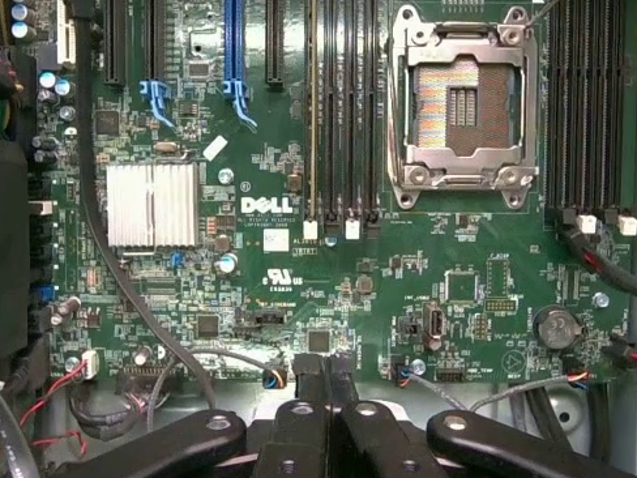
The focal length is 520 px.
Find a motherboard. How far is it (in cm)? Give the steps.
Location: (349, 137)
Opposite edges: (38, 135), (633, 135)
Apparent size = 633 − 38 = 595 px
Actual size ≈ 31.0 cm
Depth = focal length × actual size / apparent size = 520 × 31.0 / 595 = 27.1 cm
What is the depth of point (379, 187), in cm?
26.6
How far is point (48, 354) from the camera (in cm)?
27.0
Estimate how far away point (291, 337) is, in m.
0.270
